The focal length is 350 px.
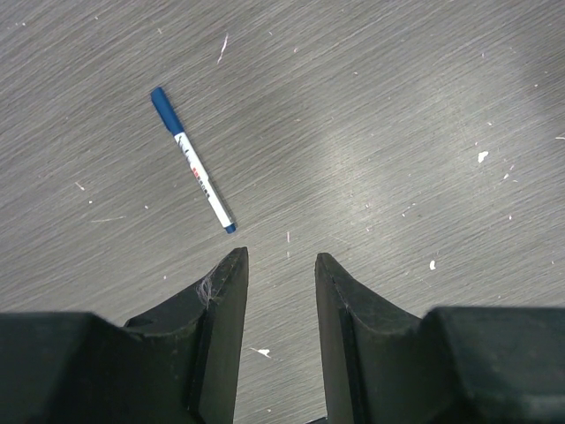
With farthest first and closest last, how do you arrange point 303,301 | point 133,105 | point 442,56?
point 303,301
point 133,105
point 442,56

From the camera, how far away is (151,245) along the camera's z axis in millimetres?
338

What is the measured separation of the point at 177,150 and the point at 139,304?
0.540 ft

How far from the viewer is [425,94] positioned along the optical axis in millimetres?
288

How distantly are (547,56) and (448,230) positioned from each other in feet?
0.52

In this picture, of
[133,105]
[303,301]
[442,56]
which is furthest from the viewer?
[303,301]

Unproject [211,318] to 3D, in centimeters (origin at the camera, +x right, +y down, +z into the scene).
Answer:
(-1.7, 2.4, 8.0)

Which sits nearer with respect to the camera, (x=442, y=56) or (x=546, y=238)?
(x=442, y=56)

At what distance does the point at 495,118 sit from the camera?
289 mm

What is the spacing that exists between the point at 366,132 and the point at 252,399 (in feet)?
0.99

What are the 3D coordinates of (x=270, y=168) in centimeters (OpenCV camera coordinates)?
(-1.1, -4.1, 31.2)

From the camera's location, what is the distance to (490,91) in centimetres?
28.4

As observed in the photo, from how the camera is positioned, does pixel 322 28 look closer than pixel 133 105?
Yes

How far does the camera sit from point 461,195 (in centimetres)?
30.6

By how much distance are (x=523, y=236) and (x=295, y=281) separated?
0.701 feet

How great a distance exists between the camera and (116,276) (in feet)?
1.15

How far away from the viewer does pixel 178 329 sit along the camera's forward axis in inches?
2.64

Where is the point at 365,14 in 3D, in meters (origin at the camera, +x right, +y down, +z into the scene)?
(0.067, -0.161, 0.277)

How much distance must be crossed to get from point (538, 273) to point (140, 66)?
40.6cm

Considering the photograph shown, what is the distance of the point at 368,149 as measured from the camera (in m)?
0.30

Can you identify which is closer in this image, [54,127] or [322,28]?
[322,28]

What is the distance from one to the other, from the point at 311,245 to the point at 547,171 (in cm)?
21.6

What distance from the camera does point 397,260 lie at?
0.33 m
